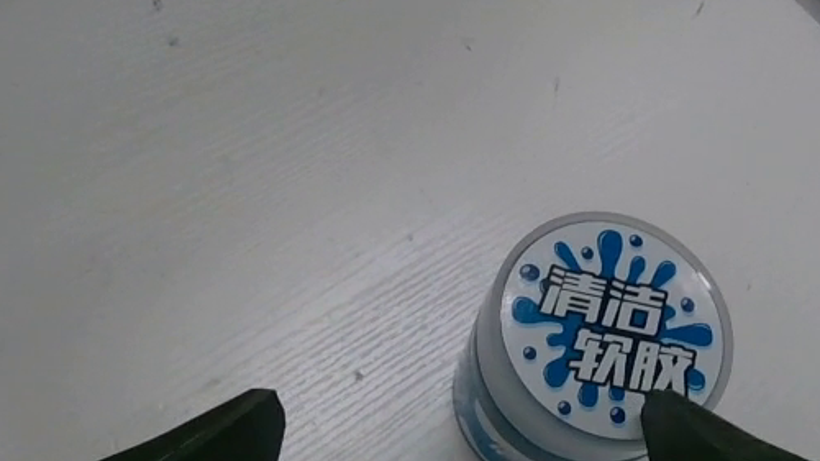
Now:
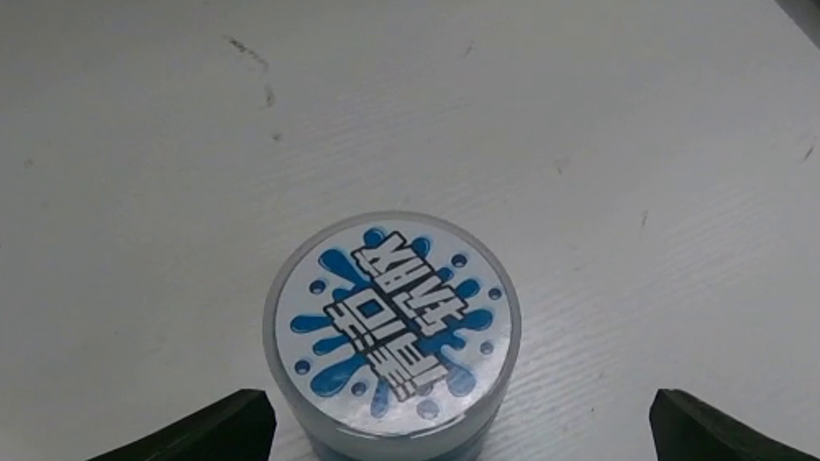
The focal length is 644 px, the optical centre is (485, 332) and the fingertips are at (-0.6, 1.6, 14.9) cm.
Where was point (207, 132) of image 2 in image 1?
[96, 44]
